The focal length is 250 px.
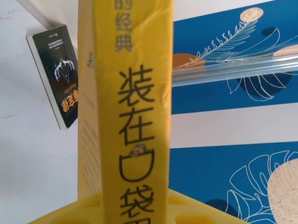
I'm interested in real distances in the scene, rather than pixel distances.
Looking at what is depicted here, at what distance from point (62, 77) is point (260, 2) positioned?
459mm

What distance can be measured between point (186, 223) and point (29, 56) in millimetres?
490

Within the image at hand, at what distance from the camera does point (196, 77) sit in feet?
2.740

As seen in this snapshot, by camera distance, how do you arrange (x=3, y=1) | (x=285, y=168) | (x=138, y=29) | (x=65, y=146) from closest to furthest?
(x=138, y=29) → (x=3, y=1) → (x=65, y=146) → (x=285, y=168)

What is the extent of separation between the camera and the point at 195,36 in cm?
65.7

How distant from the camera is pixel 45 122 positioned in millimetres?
500

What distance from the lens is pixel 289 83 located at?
762 mm

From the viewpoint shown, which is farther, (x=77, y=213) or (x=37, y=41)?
(x=37, y=41)

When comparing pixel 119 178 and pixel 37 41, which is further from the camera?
pixel 37 41

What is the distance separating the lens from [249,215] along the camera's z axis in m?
0.694

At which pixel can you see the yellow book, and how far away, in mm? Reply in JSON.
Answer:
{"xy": [132, 83], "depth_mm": 46}

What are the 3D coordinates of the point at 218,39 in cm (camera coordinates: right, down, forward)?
(18.1, -19.1, 67.7)

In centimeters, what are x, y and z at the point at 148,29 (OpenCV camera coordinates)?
(0.0, -1.4, 4.4)

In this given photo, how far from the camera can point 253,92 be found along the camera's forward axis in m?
0.786

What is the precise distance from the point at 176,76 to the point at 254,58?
0.786 feet

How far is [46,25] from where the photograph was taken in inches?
21.20

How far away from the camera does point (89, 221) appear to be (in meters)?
0.071

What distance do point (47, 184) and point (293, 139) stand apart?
644 mm
